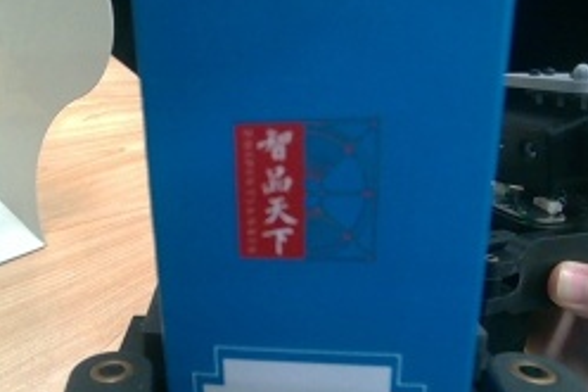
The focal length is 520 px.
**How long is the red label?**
1.5 cm

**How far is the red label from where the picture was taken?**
5.5 cm

